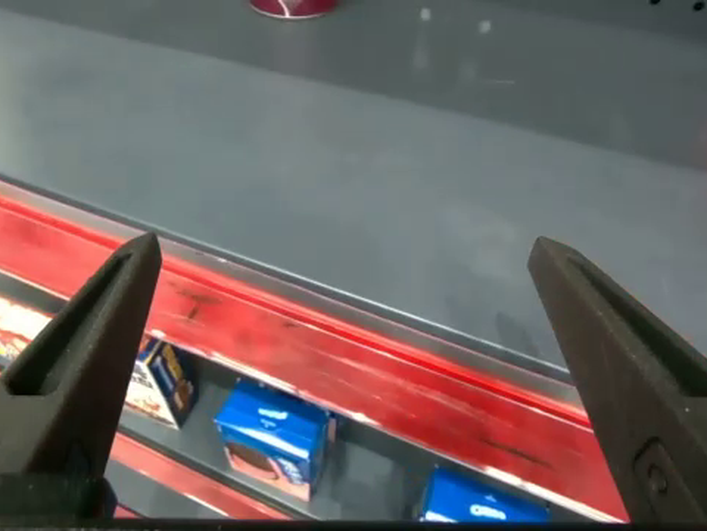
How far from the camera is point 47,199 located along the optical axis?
0.203 meters

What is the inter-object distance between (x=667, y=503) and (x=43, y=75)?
0.338 meters

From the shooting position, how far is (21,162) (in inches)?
8.73

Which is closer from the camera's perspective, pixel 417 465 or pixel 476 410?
pixel 476 410

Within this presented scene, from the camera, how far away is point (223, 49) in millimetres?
300

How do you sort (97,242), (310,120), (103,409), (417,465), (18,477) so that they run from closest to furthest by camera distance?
(18,477) → (103,409) → (97,242) → (310,120) → (417,465)

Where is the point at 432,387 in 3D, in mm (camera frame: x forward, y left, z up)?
(176, -28, -44)

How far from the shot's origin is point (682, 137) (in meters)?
0.260

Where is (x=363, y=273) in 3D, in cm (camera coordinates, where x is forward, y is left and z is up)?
(19.3, -0.3, -0.3)

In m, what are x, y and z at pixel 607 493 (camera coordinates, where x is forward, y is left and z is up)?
(0.174, -0.088, -0.079)

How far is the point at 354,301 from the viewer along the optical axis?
18.4 cm

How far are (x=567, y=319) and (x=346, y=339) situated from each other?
87 millimetres

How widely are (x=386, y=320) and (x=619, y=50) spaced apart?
0.256 meters

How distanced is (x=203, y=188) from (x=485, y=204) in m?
0.128

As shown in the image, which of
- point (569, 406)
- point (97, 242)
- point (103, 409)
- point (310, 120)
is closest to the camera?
point (103, 409)

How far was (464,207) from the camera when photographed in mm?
219

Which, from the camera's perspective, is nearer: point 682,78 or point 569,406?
point 569,406

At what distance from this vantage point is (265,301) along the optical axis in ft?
0.604

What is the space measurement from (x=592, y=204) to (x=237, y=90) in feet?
0.635

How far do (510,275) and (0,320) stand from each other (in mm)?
583

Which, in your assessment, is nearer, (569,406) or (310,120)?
(569,406)

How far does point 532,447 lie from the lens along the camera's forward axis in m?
0.175

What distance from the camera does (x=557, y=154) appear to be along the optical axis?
24.7cm
